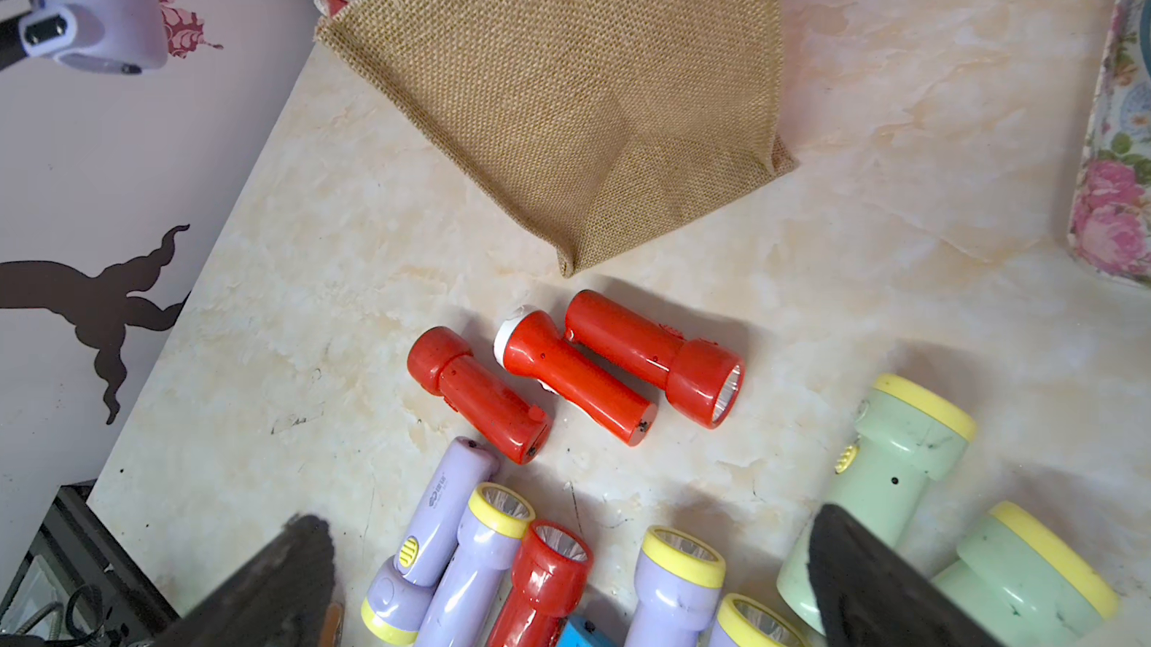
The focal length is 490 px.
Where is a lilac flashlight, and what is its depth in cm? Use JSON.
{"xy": [497, 516], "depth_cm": 31.5}
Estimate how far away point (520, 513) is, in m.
0.33
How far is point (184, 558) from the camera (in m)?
0.47
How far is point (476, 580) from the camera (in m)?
0.31
